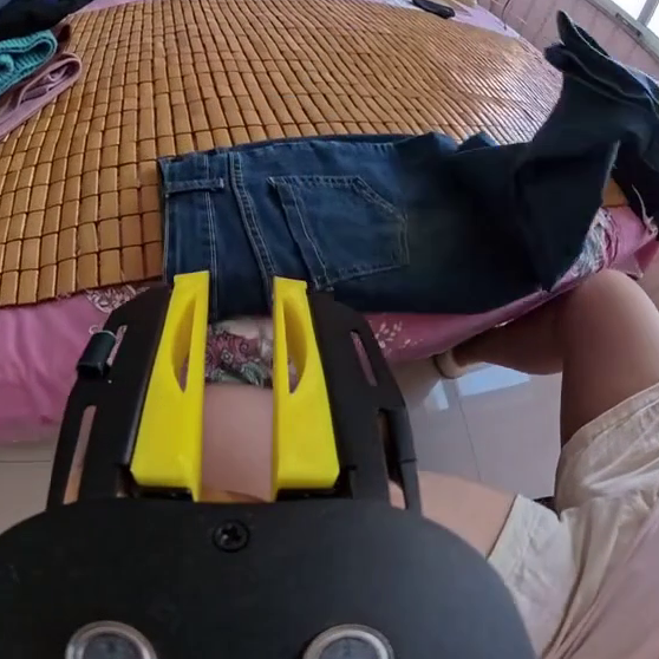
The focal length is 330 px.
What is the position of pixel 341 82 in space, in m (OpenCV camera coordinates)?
(0.045, -0.424, 0.484)

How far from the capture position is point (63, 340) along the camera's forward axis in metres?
0.245

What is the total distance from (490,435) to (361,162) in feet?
2.948

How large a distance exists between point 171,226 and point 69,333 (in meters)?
0.148

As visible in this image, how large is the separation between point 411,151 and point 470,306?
21.6 cm

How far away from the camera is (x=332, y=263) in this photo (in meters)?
0.327

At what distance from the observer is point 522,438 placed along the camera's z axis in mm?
986

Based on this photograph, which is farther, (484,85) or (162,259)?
(484,85)

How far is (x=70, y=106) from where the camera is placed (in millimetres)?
323

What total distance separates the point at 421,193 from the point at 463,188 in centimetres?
6.1

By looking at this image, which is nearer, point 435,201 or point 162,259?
point 162,259

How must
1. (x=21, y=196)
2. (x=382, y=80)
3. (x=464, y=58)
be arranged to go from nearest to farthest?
(x=21, y=196) → (x=382, y=80) → (x=464, y=58)

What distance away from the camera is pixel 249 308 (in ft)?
1.000

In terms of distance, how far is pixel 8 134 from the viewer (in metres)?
0.278

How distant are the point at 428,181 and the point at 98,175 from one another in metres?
0.418

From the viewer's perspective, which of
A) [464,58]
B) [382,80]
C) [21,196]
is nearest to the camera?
[21,196]

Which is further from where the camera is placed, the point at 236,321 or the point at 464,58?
the point at 464,58

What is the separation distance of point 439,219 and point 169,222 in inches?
12.31

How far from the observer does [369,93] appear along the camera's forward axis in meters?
0.488

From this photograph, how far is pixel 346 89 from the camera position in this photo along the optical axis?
47.7 cm

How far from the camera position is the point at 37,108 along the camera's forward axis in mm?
296

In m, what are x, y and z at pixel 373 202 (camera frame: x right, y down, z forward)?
(0.055, -0.143, 0.368)

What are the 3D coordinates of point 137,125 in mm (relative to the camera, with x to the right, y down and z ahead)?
(-250, -274, 340)
